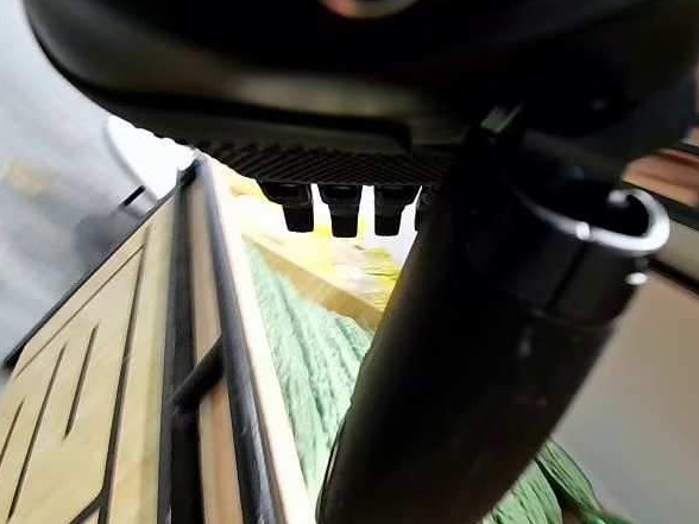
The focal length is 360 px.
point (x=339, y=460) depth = 77 millimetres.
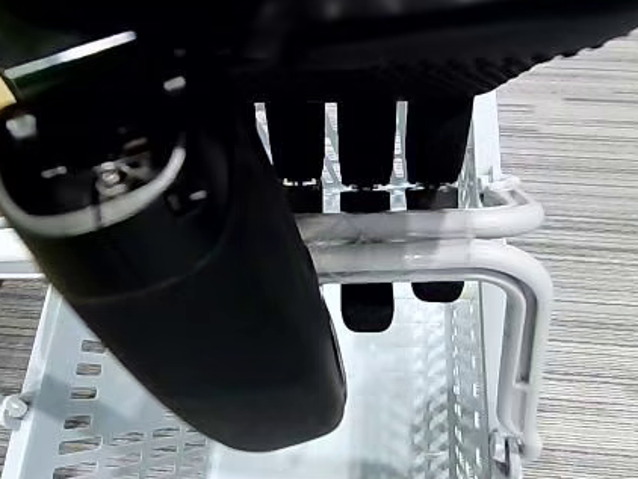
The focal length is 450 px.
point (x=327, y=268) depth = 97 millimetres.
